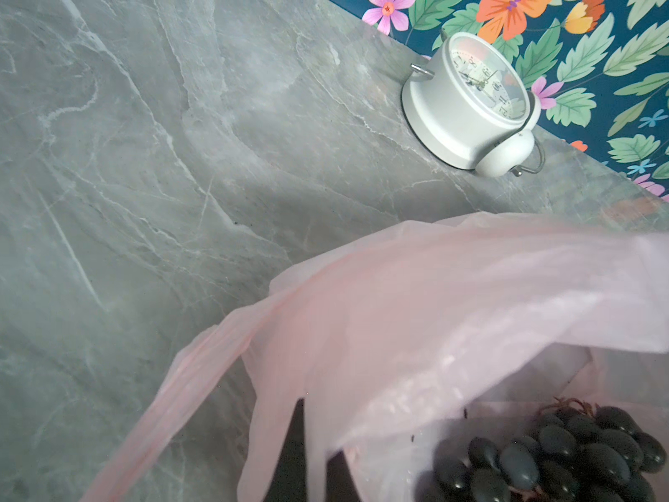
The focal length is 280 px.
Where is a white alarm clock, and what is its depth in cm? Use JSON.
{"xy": [470, 108], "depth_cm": 23.9}
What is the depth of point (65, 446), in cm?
11.6
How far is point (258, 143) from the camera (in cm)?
20.4
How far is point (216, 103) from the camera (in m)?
0.202
